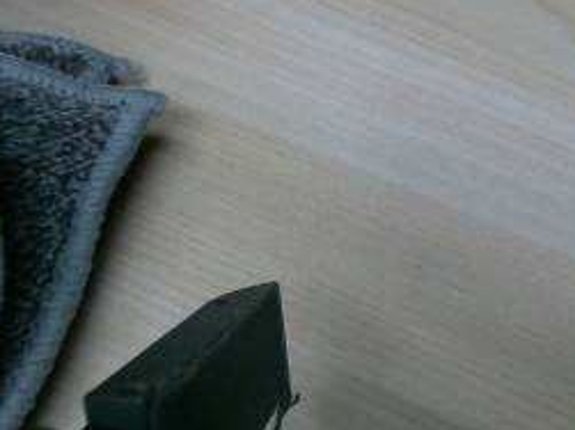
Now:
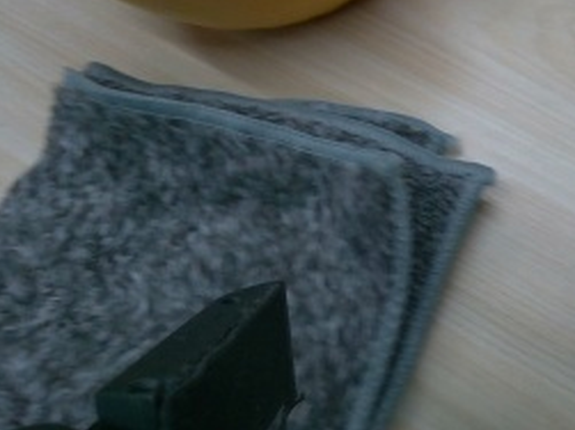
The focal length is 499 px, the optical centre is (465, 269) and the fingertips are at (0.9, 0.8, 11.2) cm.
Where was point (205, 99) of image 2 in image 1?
out of view
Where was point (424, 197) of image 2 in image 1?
[59, 138]
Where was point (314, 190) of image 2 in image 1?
out of view
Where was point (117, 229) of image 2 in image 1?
out of view
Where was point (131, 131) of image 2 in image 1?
out of view
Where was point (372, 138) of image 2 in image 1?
out of view
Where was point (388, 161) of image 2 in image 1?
[0, 94]
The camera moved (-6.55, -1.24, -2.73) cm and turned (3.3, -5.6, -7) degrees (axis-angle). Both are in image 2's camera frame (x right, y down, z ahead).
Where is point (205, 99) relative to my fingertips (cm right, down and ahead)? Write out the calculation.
In image 1: out of view, so can't triangulate
Depth ≈ 16.9 cm
Right of the camera = (x - centre x) * depth / focal length = (205 - 465) * 16.9 / 499 = -8.8 cm
Down from the camera = (y - centre y) * depth / focal length = (99 - 269) * 16.9 / 499 = -5.8 cm
From the fingertips = (right, down, depth) - fingertips = (-8.8, -5.8, 16.9) - (0.9, 0.8, 11.2) = (-9.7, -6.6, 5.7) cm
Would closing now pinch that exact spot? no
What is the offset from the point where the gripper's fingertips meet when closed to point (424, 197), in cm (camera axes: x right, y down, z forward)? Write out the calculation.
In image 1: (59, 138)
Lens distortion: small
Without the rotation = (59, 138) rotated by (-3.3, 5.6, 7) degrees = (155, 135)
Disparity in x = 155 - 424 = -269 px
Pixels from centre = 155 - 465 = -310 px
Depth = (focal length * move right - pixels from centre * move ahead) / disparity = (499 * (-6.55) - (-310) * (-2.73)) / (-269) = (-3268.45 - 846.3) / (-269) = -4114.75 / (-269) = 15.3 cm
Right of the camera = (x - centre x) * depth / focal length = (424 - 465) * 15.3 / 499 = -1.3 cm
Down from the camera = (y - centre y) * depth / focal length = (197 - 269) * 15.3 / 499 = -2.2 cm
From the fingertips = (right, down, depth) - fingertips = (-1.3, -2.2, 15.3) - (0.9, 0.8, 11.2) = (-2.2, -3.0, 4.1) cm
Would closing now pinch that exact spot? no
